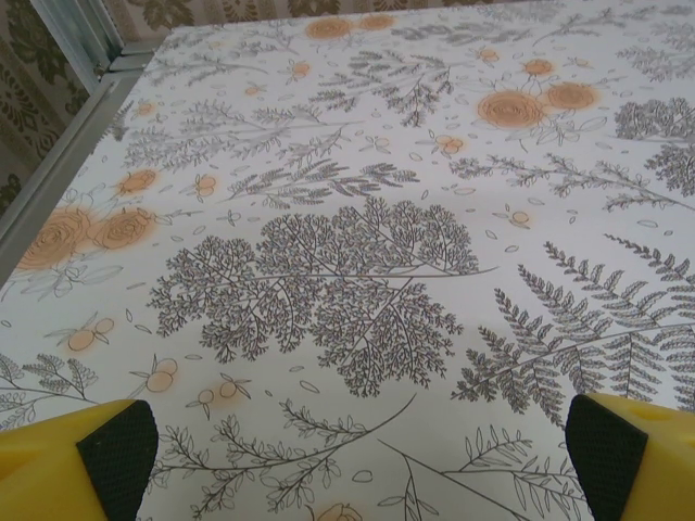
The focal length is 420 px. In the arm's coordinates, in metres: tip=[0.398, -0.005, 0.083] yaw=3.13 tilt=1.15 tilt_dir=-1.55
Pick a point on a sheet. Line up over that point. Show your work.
Sheet: pixel (358, 243)
Where the gripper would land: (374, 485)
Offset right in the picture ≈ -0.003 m
Offset up in the picture ≈ 0.108 m
Picture right, in the arm's axes = (cos(yaw), sin(yaw)) = (cos(3.13), sin(3.13)) = (-1.000, 0.012)
Picture up, in the arm's axes = (-sin(yaw), cos(yaw)) = (-0.012, -1.000)
Move = offset right × picture right + offset up × picture up = -0.003 × (-1.000, 0.012) + 0.108 × (-0.012, -1.000) = (0.002, -0.108) m
Goal = tip + move = (0.398, -0.005) + (0.002, -0.108) = (0.400, -0.113) m
Length of the move = √(0.002² + (-0.108)²) = 0.108 m
Lined up already (within 0.02 m)? 0.108 ≥ 0.02, so no
